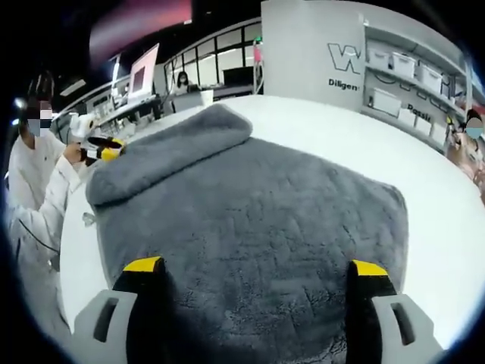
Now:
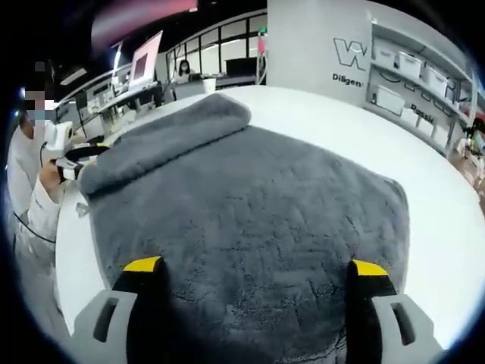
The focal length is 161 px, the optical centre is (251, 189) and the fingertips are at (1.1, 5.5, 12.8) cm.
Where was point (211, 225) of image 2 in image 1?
[212, 236]
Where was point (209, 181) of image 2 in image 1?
[210, 193]
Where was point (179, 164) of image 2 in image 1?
[183, 176]
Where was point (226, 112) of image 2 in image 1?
[227, 124]
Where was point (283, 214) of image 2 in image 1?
[279, 225]
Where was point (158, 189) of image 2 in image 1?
[163, 200]
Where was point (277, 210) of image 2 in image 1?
[274, 221]
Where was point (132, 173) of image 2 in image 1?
[139, 187]
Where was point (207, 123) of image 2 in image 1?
[209, 136]
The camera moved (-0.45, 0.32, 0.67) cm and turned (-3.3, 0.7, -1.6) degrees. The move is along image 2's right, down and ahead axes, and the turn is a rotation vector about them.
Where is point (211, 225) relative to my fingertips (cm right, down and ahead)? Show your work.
Match in image 1: (212, 236)
Lens distortion: small
Corrected for the turn = (212, 236) rotated by (3.3, -0.7, 1.6) degrees = (209, 225)
Disparity in x = 209 − 211 = -2 px, too small to triangulate
Depth ≈ 13.6 cm
Right of the camera ≈ -3.5 cm
Down from the camera ≈ 3.2 cm
From the fingertips = (right, down, depth) − fingertips = (-3.5, 3.2, 13.6) − (1.1, 5.5, 12.8) = (-4.6, -2.3, 0.8) cm
Between the fingers? no
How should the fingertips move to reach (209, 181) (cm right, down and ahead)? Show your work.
Match in image 1: (210, 193)
Lens distortion: small
Corrected for the turn = (210, 193) rotated by (3.3, -0.7, 1.6) degrees = (208, 183)
Disparity in y = 183 − 181 = 2 px, too small to triangulate
Depth ≈ 17.9 cm
Right of the camera ≈ -4.8 cm
Down from the camera ≈ -0.8 cm
From the fingertips = (right, down, depth) − fingertips = (-4.8, -0.8, 17.9) − (1.1, 5.5, 12.8) = (-5.9, -6.3, 5.1) cm
Between the fingers? no
